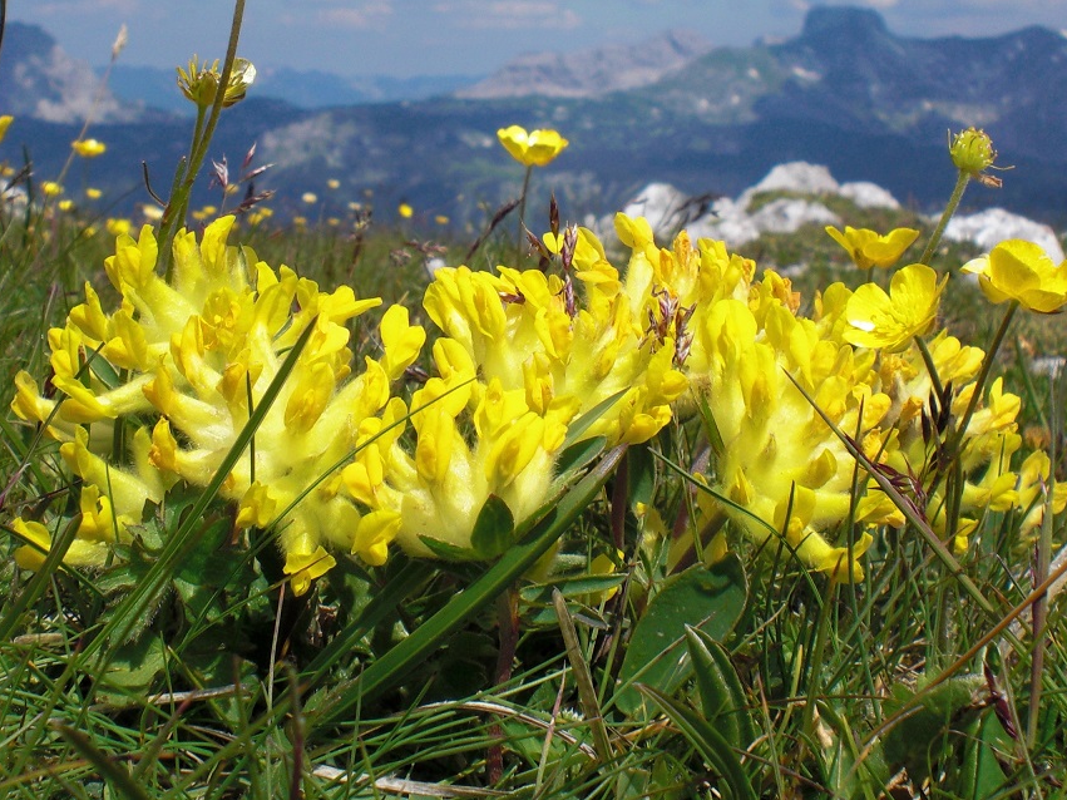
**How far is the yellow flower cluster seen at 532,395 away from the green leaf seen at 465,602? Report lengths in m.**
It's about 0.031 m.

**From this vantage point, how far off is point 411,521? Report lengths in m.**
I'd say 0.168 m.

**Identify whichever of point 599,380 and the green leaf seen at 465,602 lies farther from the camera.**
The farther one is point 599,380.

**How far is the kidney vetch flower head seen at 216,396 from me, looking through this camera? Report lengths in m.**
That's 0.172 m.

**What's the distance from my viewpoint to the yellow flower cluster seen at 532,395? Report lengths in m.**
It's roughly 0.176 m from the lens.

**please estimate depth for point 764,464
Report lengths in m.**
Its depth is about 0.184 m.

